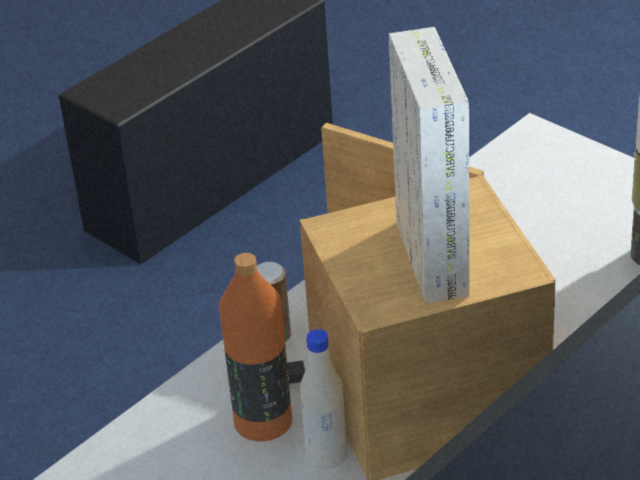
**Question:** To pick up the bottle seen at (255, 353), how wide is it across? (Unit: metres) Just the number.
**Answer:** 0.09

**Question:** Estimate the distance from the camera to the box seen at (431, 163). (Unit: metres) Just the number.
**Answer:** 2.14

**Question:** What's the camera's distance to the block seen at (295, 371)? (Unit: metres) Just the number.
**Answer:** 2.59

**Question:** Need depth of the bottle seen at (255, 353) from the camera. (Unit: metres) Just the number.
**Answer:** 2.39

